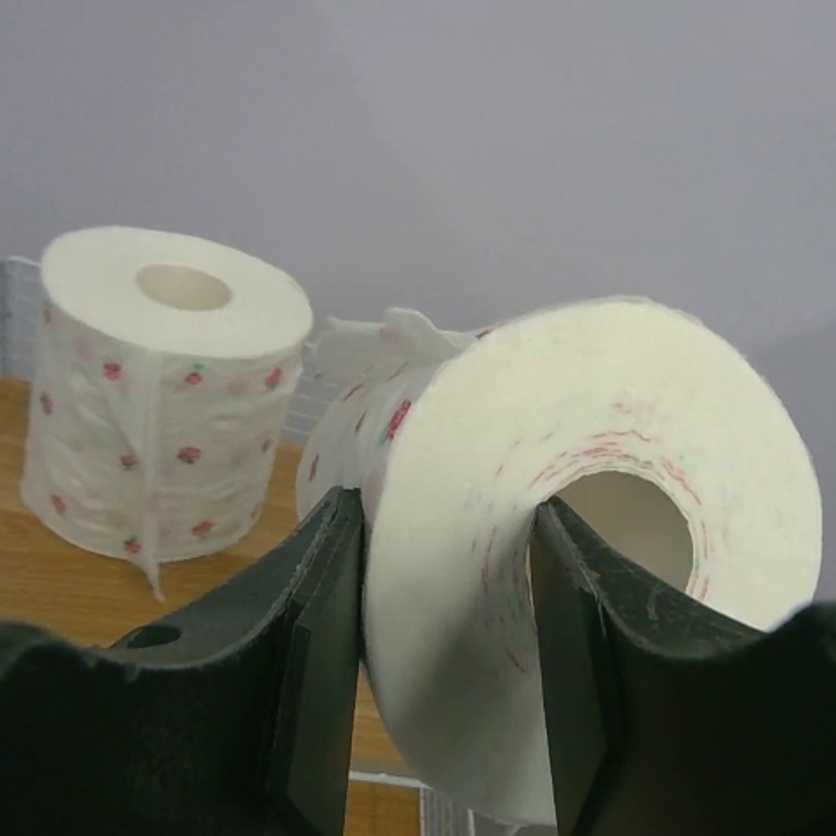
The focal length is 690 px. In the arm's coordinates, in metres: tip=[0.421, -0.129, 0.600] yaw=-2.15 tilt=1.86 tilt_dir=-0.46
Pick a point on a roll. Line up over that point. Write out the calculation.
Roll: pixel (612, 404)
Where the gripper would land: (449, 505)
Gap right in the image ≈ 0.021 m
Gap up in the image ≈ -0.002 m
Image right, in the arm's axes = (cos(yaw), sin(yaw)) = (cos(-2.15), sin(-2.15)) = (-0.547, -0.837)
Image up, in the arm's axes = (-sin(yaw), cos(yaw)) = (0.837, -0.547)
Move = gap right × image right + gap up × image up = 0.021 × (-0.547, -0.837) + (-0.002) × (0.837, -0.547) = (-0.013, -0.016) m
Target = tip + move = (0.421, -0.129) + (-0.013, -0.016) = (0.408, -0.145) m
Distance to move = √((-0.013)² + (-0.016)²) = 0.021 m
Lined up before moving (within 0.02 m)? 0.021 ≥ 0.02, so no
